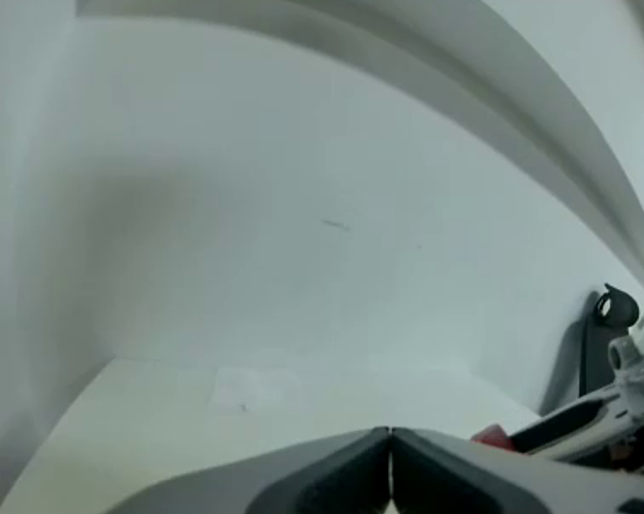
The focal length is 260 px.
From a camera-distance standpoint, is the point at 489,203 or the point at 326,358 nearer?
the point at 326,358

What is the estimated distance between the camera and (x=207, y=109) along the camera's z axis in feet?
1.240

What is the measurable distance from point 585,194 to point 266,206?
3.239 feet

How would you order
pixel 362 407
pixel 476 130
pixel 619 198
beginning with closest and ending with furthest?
pixel 362 407 < pixel 476 130 < pixel 619 198

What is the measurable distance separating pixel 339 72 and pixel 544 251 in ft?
2.245

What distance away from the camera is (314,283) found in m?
0.436

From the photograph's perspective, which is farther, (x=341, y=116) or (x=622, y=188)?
(x=622, y=188)

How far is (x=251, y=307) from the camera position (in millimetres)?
418

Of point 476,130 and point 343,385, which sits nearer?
point 343,385

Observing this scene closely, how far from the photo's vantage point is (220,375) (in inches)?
15.65

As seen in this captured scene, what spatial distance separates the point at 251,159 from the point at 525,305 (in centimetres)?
74.5

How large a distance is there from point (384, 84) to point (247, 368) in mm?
554

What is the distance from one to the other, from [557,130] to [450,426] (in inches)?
30.52

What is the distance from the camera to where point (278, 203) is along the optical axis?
1.356ft

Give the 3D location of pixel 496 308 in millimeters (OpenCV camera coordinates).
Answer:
(434, 122, 536)

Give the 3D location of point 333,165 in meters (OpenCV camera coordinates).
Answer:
(0.014, -0.150, 0.425)

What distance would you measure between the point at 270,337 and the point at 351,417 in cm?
18.8

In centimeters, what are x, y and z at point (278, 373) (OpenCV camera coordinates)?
(-8.2, 19.9, 42.7)

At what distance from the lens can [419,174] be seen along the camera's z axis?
18.03 inches

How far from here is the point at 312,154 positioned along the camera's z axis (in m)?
0.416

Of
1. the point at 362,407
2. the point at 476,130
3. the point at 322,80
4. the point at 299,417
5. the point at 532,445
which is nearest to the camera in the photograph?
the point at 532,445

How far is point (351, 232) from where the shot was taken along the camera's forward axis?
441mm

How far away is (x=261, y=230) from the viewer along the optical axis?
41.2 cm
